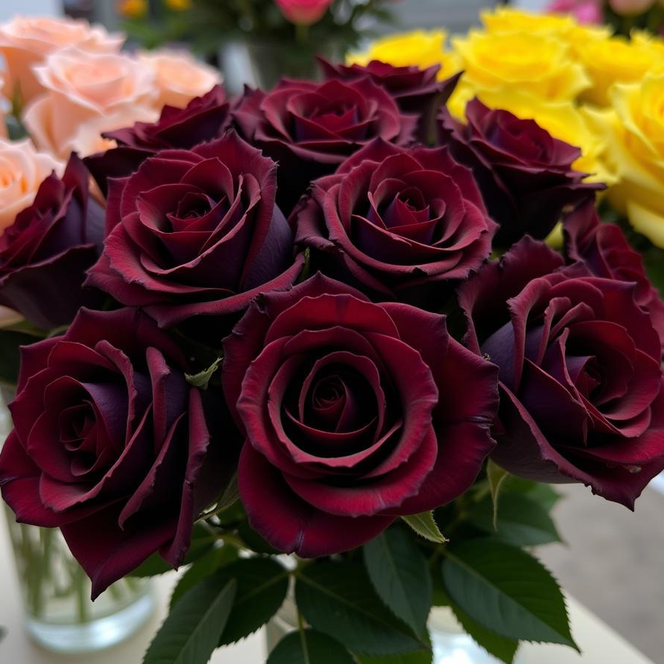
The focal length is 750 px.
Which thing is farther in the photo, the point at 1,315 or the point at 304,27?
the point at 304,27

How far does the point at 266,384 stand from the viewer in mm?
254

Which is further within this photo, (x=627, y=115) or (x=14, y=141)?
(x=14, y=141)

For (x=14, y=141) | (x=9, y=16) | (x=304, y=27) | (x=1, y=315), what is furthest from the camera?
(x=9, y=16)

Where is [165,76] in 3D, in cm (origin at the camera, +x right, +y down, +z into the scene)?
(-11, -18, 51)

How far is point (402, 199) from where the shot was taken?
310 mm

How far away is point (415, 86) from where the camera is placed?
0.40 m

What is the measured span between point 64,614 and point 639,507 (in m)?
1.06

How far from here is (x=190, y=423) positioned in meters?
0.27

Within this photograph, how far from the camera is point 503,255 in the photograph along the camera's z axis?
303 millimetres

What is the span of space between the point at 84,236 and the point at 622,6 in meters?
0.63

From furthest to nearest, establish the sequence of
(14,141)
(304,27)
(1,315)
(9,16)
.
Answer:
1. (9,16)
2. (304,27)
3. (14,141)
4. (1,315)

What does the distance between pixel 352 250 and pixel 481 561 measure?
0.19 m

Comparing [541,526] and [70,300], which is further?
[541,526]

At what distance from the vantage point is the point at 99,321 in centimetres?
28

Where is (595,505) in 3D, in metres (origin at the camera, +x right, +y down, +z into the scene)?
(0.47, 0.31, 1.33)

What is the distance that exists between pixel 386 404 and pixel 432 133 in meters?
0.21

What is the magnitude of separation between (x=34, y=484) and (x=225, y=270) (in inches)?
4.2

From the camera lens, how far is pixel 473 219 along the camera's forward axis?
0.30m

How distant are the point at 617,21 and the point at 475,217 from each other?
61 cm

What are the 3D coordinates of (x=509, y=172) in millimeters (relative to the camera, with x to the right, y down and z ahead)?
(82, -74, 350)

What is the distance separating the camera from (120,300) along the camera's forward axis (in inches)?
11.3

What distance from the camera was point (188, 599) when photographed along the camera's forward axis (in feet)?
1.19
